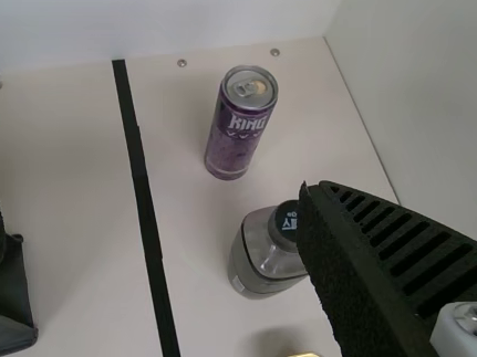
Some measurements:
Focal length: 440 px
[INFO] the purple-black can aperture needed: 5.1 cm
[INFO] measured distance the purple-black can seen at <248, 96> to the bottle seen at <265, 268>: 15.9 cm
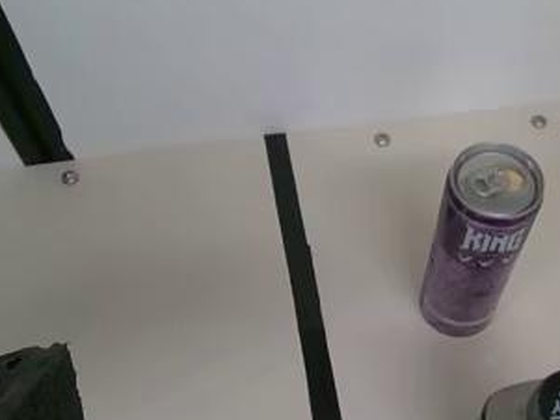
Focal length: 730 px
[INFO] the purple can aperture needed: 5.0 cm
